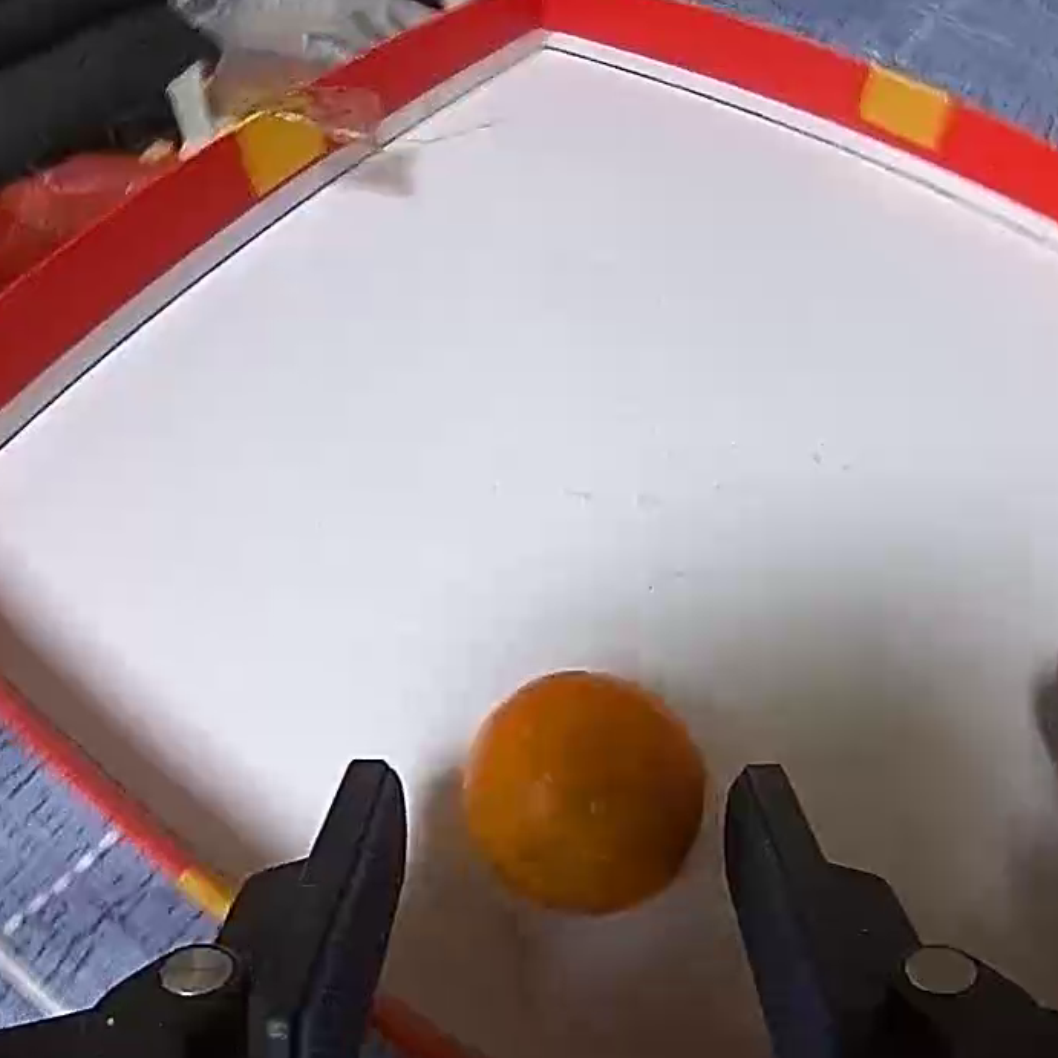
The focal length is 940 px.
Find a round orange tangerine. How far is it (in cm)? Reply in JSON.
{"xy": [585, 792], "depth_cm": 11.5}
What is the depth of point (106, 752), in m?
0.14
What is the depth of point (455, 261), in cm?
21.6
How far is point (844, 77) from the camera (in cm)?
24.1
